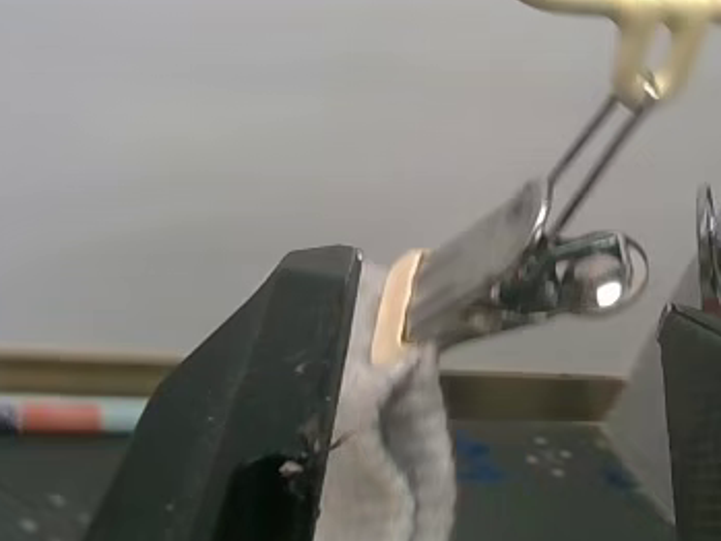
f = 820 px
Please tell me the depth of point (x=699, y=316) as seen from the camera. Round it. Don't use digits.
four inches
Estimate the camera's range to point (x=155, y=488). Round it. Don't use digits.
three inches
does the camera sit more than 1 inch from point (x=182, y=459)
yes
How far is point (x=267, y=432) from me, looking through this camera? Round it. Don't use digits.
three inches
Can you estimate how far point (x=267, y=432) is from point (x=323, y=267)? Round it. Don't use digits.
one inch
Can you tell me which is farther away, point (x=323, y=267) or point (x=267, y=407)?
point (x=323, y=267)
